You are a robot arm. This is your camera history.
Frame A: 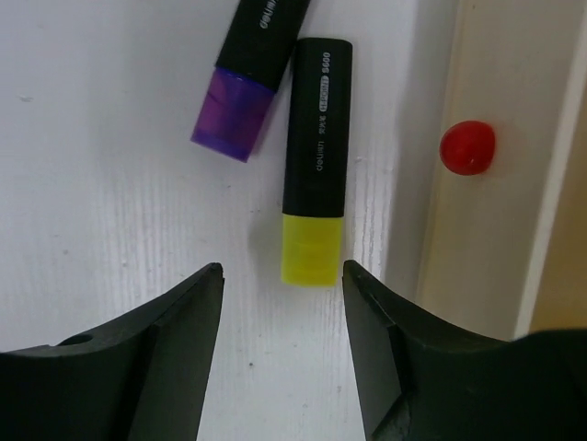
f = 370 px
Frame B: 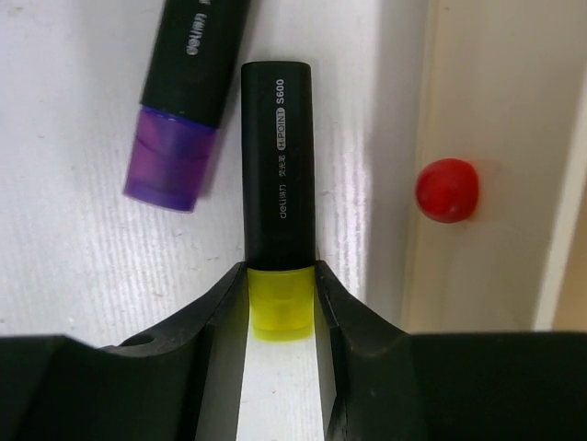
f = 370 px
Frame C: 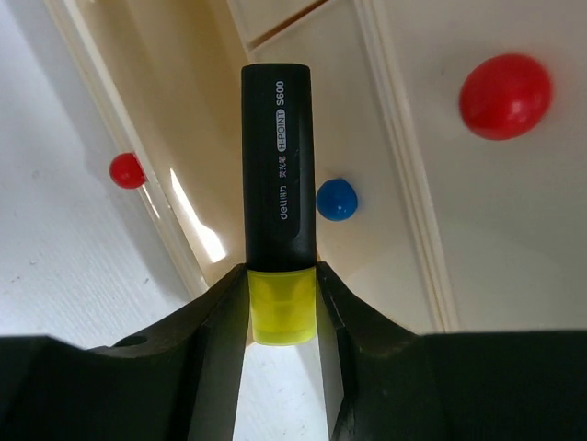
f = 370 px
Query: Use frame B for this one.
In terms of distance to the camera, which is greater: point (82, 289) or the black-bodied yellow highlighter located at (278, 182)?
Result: It would be point (82, 289).
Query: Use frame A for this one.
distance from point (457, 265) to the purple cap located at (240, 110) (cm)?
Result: It comes to 10.6 cm.
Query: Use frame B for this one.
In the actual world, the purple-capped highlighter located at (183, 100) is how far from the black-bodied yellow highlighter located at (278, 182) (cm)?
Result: About 4.1 cm.
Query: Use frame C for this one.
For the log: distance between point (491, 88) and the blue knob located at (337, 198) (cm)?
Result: Approximately 8.5 cm.
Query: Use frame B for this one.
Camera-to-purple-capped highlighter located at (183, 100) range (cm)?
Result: Roughly 11.7 cm from the viewpoint.
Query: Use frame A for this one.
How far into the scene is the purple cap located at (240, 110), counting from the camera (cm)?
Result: Looks like 14.7 cm.
